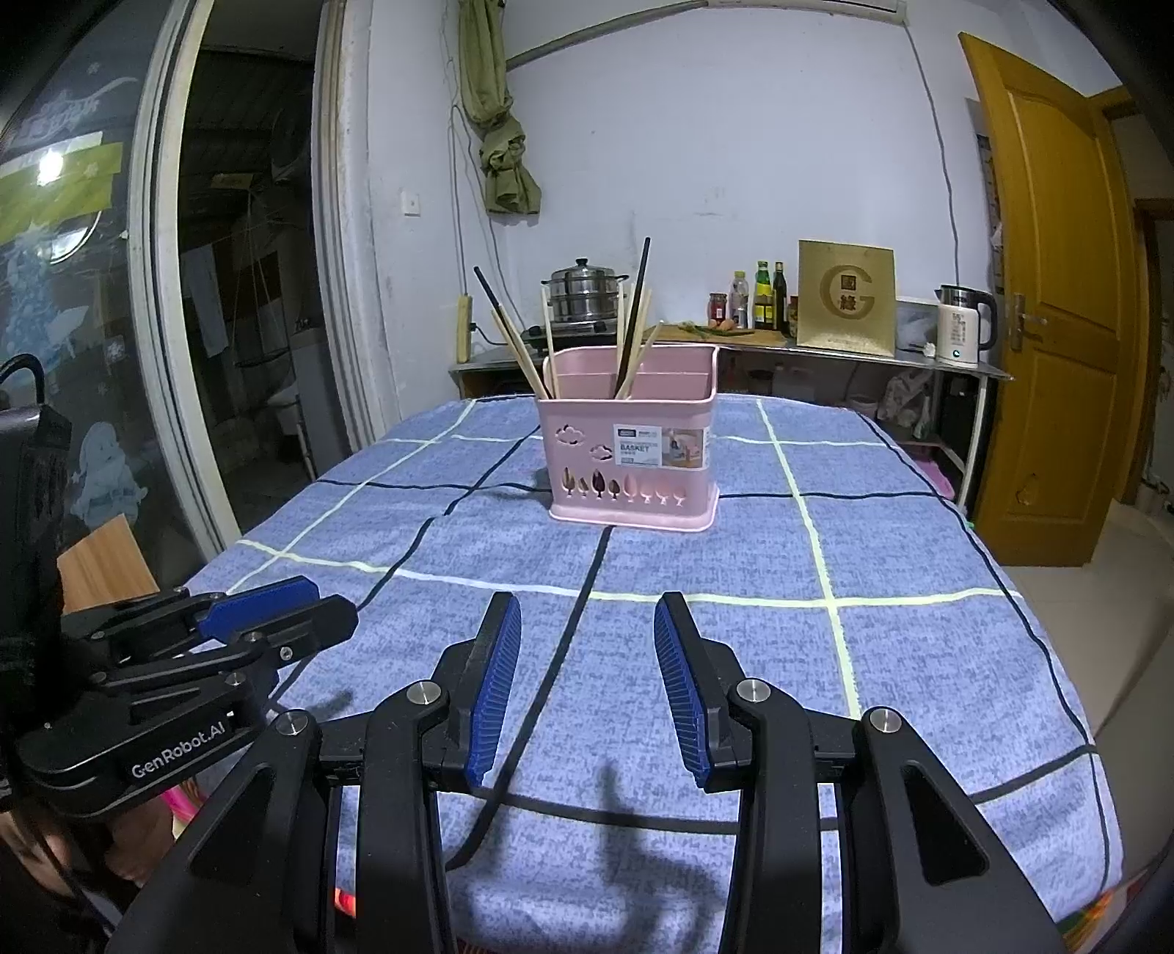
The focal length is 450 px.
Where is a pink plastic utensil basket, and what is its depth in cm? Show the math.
Location: (629, 461)
Edges: (543, 438), (708, 437)
Size in pixels = sqrt((708 - 543)**2 + (438 - 437)**2) = 165 px
True size ~ 13.6 cm
Depth = focal length * true size / size in pixels = 450 * 13.6 / 165 = 37.1 cm
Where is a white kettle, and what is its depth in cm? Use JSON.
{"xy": [952, 323], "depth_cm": 89.3}
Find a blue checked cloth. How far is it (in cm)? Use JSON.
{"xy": [858, 594], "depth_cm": 26.1}
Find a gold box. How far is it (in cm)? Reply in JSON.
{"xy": [845, 282], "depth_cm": 97.6}
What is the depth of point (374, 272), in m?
1.121
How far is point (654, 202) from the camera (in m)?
1.447
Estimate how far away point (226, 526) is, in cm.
84.6
